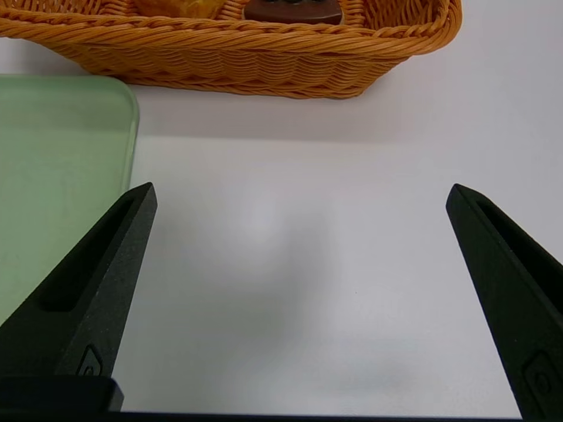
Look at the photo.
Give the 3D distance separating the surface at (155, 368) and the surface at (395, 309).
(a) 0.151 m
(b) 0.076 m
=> (a) 0.151 m
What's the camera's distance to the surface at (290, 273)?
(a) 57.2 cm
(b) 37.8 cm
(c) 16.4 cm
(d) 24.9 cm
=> (d) 24.9 cm
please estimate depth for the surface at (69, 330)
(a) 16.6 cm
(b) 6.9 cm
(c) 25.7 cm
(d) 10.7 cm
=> (b) 6.9 cm
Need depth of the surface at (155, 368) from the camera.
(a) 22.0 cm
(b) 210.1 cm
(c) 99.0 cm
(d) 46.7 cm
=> (a) 22.0 cm
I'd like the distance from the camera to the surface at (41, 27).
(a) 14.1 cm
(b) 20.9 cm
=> (b) 20.9 cm
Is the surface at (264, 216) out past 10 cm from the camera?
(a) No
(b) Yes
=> (b) Yes
